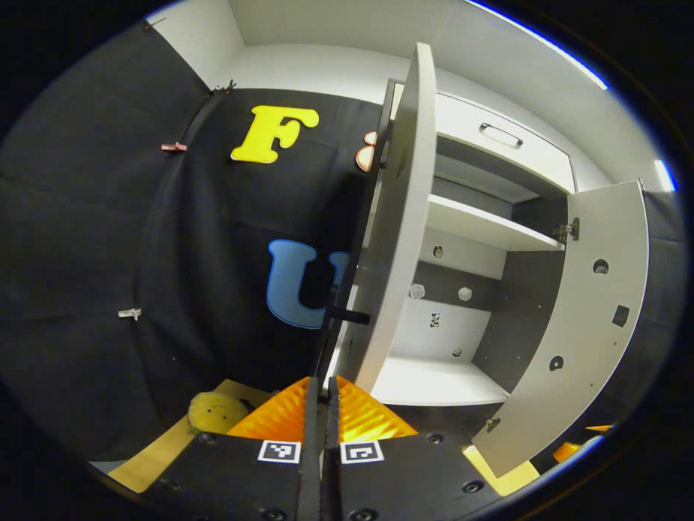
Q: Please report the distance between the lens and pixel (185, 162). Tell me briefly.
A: About 67.5 centimetres.
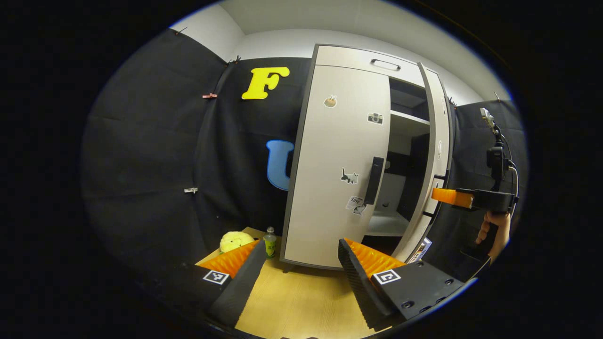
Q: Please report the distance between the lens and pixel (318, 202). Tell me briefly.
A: About 45.0 centimetres.
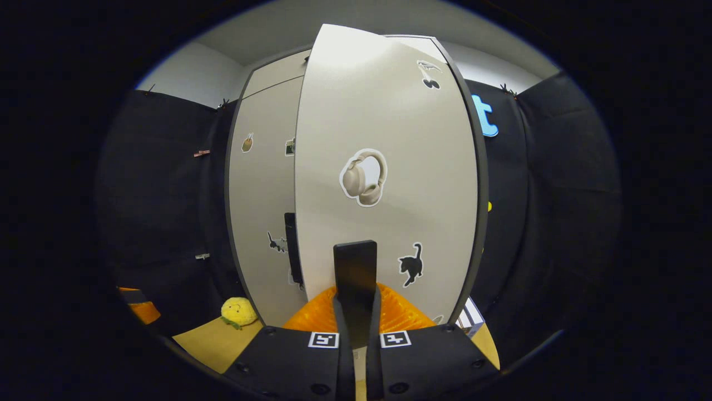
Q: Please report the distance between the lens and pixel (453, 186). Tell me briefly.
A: About 14.8 centimetres.
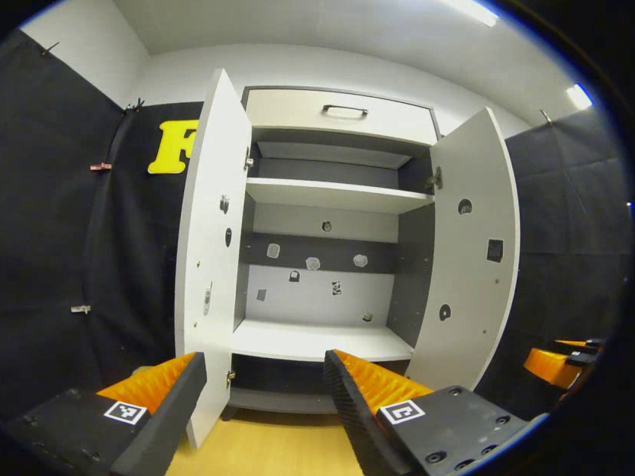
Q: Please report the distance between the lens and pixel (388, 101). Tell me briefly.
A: About 58.6 centimetres.
